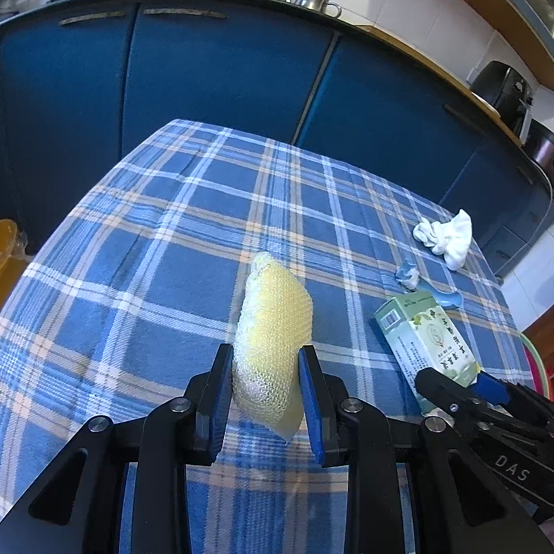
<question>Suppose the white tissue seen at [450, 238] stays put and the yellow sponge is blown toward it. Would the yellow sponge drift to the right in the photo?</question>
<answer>yes</answer>
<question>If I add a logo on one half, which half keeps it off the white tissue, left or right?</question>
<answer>left</answer>
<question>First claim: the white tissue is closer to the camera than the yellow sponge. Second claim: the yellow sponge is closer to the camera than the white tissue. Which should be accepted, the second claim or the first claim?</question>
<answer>the second claim</answer>
